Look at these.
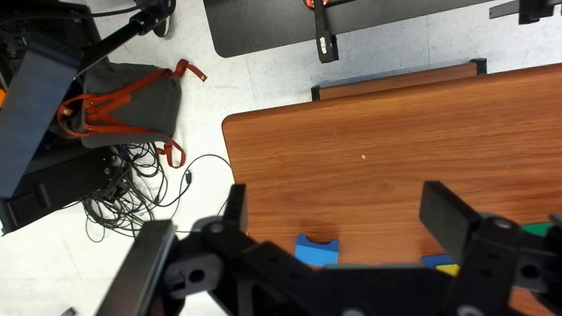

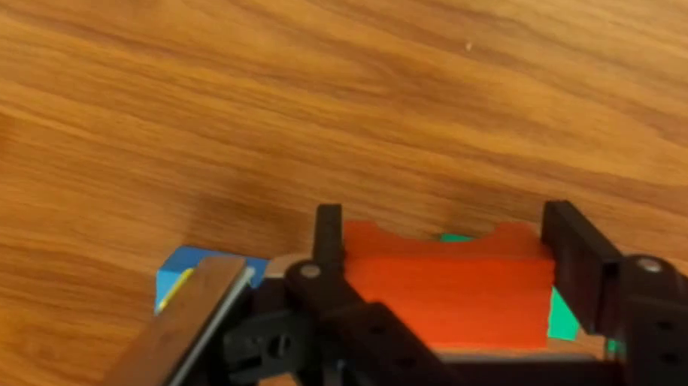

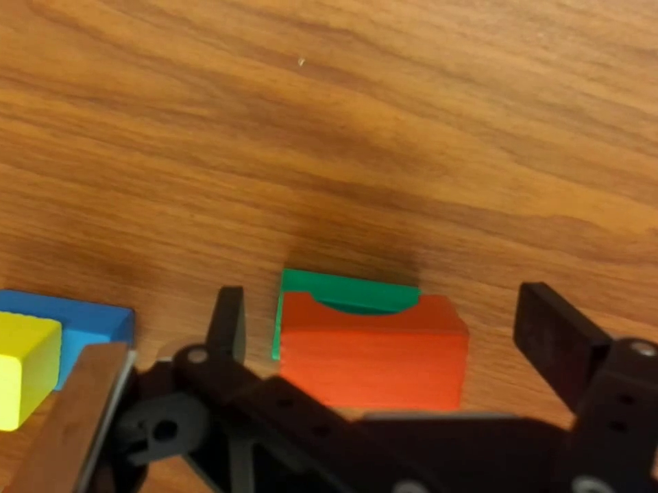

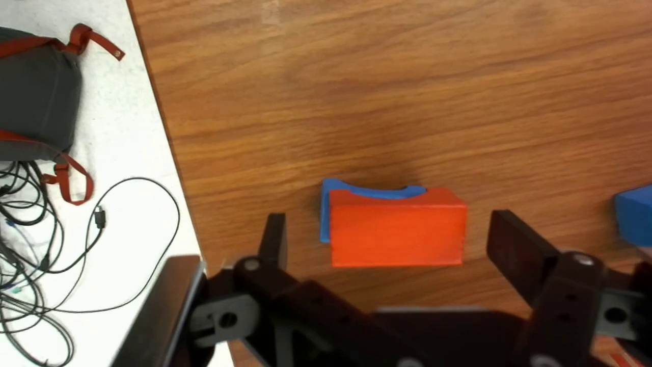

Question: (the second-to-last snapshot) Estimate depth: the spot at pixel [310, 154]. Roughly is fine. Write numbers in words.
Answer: Twenty-one centimetres.

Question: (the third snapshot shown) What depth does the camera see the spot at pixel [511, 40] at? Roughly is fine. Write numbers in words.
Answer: Nineteen centimetres.

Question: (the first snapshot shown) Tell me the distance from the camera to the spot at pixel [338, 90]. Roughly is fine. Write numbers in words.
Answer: One hundred six centimetres.

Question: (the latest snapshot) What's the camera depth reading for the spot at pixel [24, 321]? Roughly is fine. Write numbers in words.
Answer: One hundred two centimetres.

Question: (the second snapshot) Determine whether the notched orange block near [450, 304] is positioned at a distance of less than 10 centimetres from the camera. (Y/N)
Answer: N.

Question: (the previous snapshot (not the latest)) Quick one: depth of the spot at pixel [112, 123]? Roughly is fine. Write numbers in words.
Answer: Twenty centimetres.

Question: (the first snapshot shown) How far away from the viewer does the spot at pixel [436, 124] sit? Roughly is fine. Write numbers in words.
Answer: Thirty-nine centimetres.

